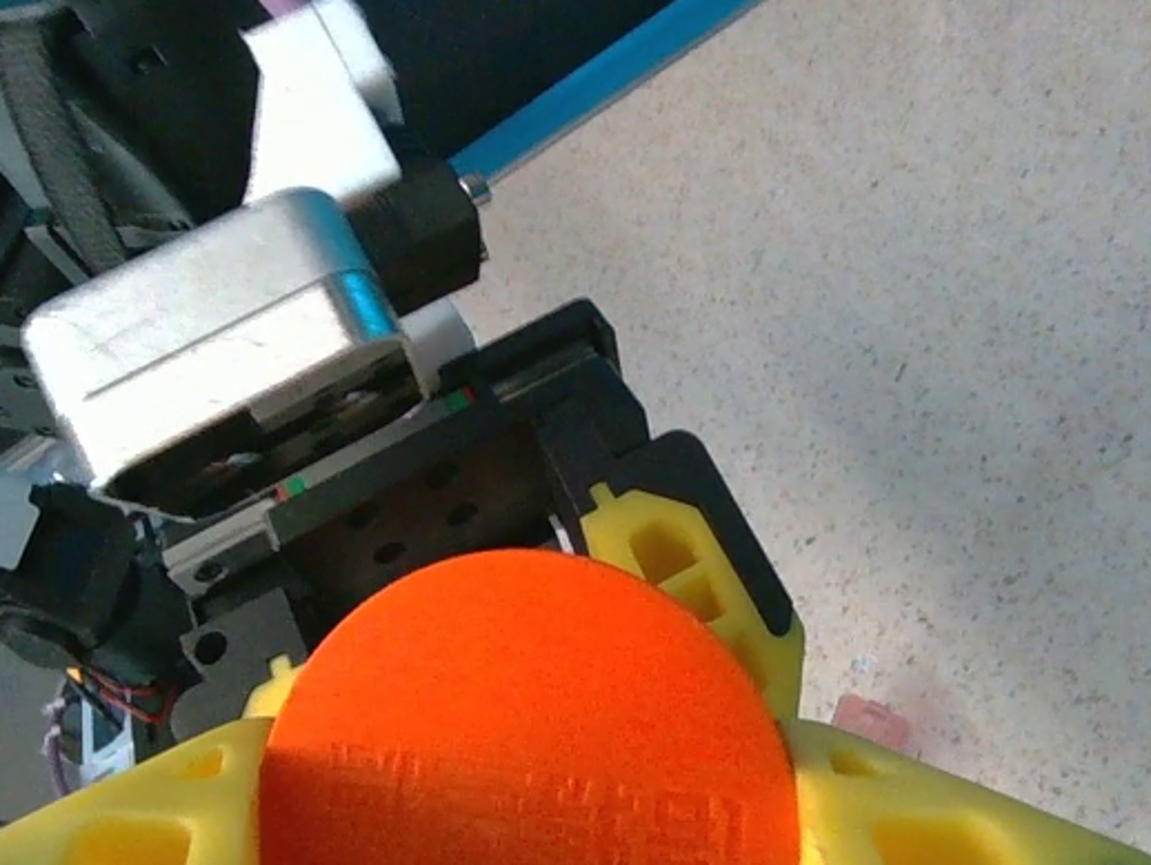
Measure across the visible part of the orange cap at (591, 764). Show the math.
Physical size ≈ 4.5 cm
Opposite edges: (263, 764), (787, 764)
Size in the image = 787 - 263 = 524 px
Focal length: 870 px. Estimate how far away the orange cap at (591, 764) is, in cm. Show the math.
Depth = focal length · physical size / size in the image = 870 · 4.5 / 524 = 7.5 cm
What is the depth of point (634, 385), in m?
0.51
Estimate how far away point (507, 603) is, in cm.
8.0
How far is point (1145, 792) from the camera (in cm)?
31.2
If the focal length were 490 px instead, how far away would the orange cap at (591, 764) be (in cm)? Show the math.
Depth = focal length · physical size / size in the image = 490 · 4.5 / 524 = 4.2 cm
